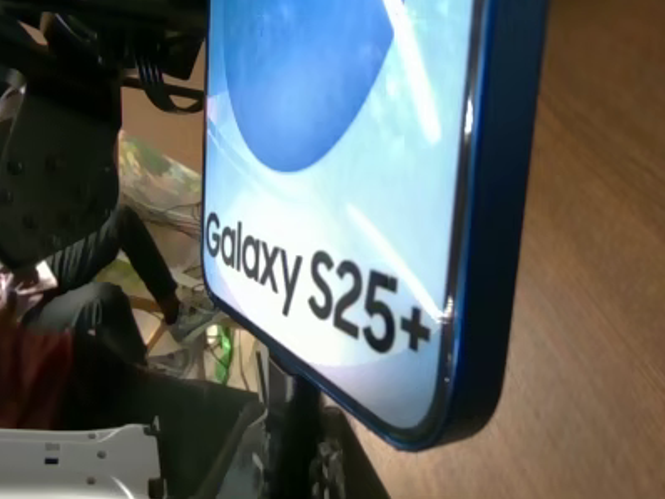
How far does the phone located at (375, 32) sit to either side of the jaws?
0.3 inches right
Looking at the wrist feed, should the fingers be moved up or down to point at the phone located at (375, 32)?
up
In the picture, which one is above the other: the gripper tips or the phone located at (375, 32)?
the phone located at (375, 32)
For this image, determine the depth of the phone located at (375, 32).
2.3 inches
